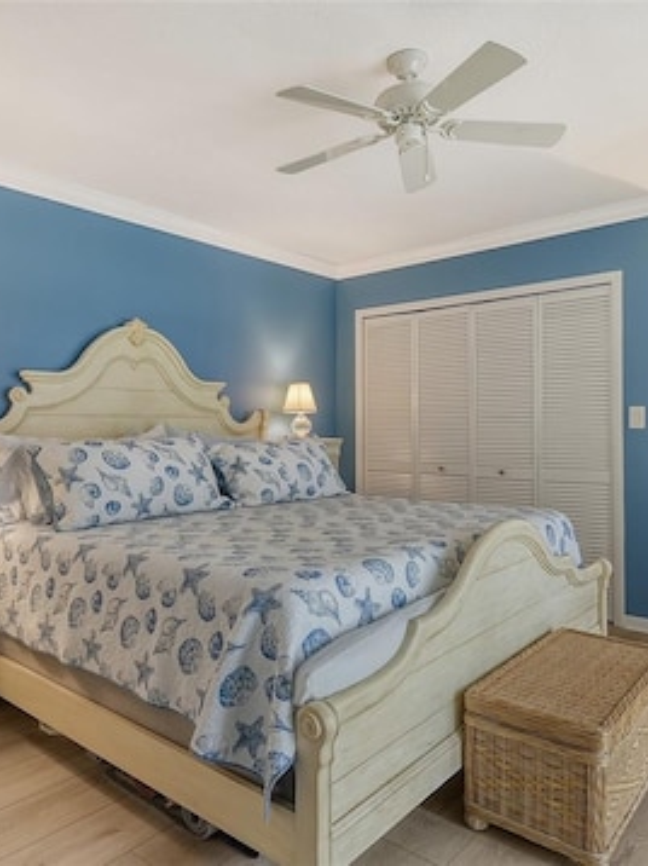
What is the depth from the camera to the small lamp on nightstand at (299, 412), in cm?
441.0
